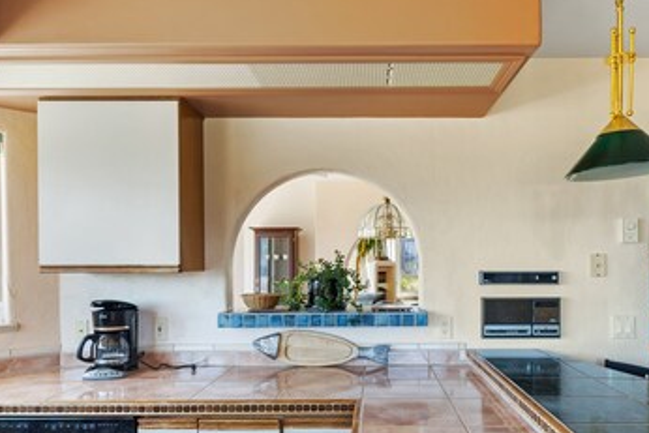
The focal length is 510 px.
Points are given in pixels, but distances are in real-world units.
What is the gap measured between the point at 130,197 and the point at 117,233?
165 mm

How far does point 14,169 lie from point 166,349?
1.16 m

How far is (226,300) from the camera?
2642 mm

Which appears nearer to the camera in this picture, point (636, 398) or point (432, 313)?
point (636, 398)

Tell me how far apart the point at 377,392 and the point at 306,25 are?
137 centimetres

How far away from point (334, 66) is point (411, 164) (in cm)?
79

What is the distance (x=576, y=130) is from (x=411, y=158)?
33.2 inches

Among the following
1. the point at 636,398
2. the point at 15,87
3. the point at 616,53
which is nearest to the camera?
the point at 636,398

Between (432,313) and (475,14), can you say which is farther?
(432,313)

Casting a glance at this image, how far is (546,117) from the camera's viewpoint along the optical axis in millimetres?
2546

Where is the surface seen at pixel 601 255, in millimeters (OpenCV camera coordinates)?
(1409, 203, 2463)

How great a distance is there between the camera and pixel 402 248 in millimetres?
7526

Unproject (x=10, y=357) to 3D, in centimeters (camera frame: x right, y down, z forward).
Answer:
(-150, 69, 254)

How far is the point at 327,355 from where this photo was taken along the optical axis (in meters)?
2.45

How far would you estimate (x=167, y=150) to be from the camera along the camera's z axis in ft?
7.62

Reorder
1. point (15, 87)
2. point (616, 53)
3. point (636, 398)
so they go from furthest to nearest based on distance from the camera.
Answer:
1. point (15, 87)
2. point (616, 53)
3. point (636, 398)

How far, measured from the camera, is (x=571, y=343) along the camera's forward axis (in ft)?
8.02

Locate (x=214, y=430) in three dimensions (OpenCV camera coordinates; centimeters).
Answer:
(-41, 81, 190)

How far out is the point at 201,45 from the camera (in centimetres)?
190

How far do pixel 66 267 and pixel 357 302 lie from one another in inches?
54.9

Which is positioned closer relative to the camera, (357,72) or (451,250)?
(357,72)

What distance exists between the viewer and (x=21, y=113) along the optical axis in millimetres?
2743

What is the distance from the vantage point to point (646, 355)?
7.83 feet
